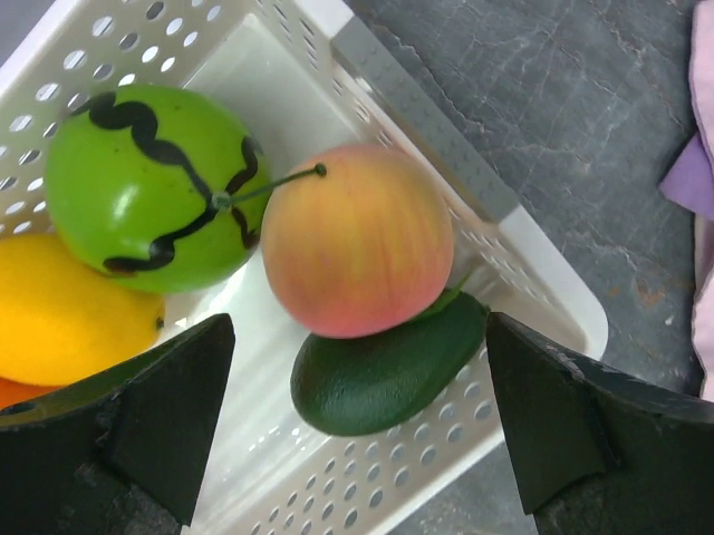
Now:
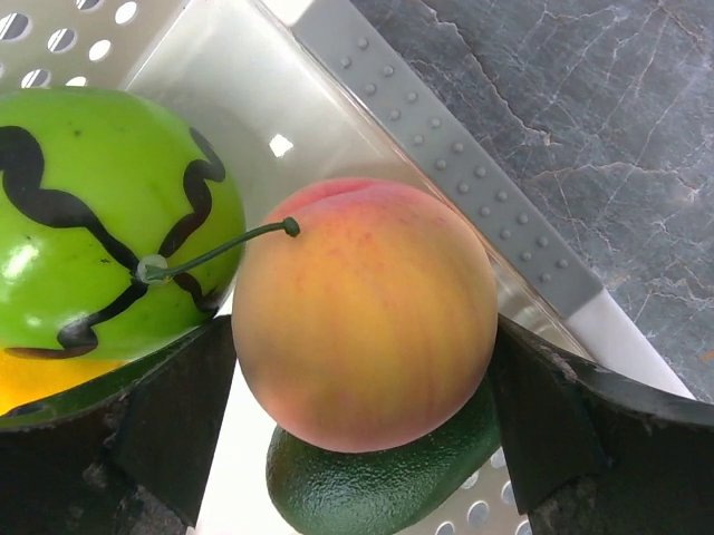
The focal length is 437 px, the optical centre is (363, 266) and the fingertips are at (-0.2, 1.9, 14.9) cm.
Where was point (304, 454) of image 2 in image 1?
[328, 359]
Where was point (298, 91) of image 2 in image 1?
[305, 97]
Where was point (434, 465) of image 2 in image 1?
[429, 355]
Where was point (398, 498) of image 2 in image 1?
[403, 383]
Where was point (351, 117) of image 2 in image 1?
[343, 114]
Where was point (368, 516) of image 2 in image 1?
[380, 399]
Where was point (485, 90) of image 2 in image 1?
[436, 93]
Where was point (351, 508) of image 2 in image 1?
[367, 393]
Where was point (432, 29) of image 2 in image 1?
[397, 50]
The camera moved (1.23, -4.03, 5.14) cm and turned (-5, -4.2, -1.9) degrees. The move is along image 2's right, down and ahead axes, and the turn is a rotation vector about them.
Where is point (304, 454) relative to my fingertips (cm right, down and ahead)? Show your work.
In image 1: (328, 359)
Lens distortion: small
Corrected for the turn = (328, 359) rotated by (5, 4.2, 1.9) degrees = (358, 319)
Parallax in y = 319 - 454 = -135 px
Pixels from centre = 319 - 266 = 53 px
Depth = (focal length × move down - pixels from centre × move ahead) / parallax = (437 × (-4.03) - 53 × 5.14) / (-135) = (-1761.11 - 272.42) / (-135) = -2033.53 / (-135) = 15.1 cm
Right of the camera = (x - centre x) × depth / focal length = (304 - 363) × 15.1 / 437 = -2.0 cm
Down from the camera = (y - centre y) × depth / focal length = (454 - 266) × 15.1 / 437 = 6.5 cm
From the fingertips = (right, down, depth) - fingertips = (-2.0, 6.5, 15.1) - (-0.2, 1.9, 14.9) = (-1.8, 4.6, 0.2) cm
Would the fingertips close on that exact spot? no
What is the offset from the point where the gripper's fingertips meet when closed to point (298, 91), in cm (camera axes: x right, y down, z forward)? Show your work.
In image 1: (305, 97)
Lens distortion: small
Corrected for the turn = (305, 97) rotated by (5, 4.2, 1.9) degrees = (342, 51)
Parallax in x = 342 - 298 = 44 px
Pixels from centre = 342 - 363 = -21 px
Depth = (focal length × move right - pixels from centre × move ahead) / parallax = (437 × 1.23 - (-21) × 5.14) / 44 = (537.51 - (-107.94)) / 44 = 645.45 / 44 = 14.7 cm
Right of the camera = (x - centre x) × depth / focal length = (298 - 363) × 14.7 / 437 = -2.2 cm
Down from the camera = (y - centre y) × depth / focal length = (91 - 266) × 14.7 / 437 = -5.9 cm
From the fingertips = (right, down, depth) - fingertips = (-2.2, -5.9, 14.7) - (-0.2, 1.9, 14.9) = (-2.0, -7.8, -0.2) cm
Would the fingertips close on that exact spot? no
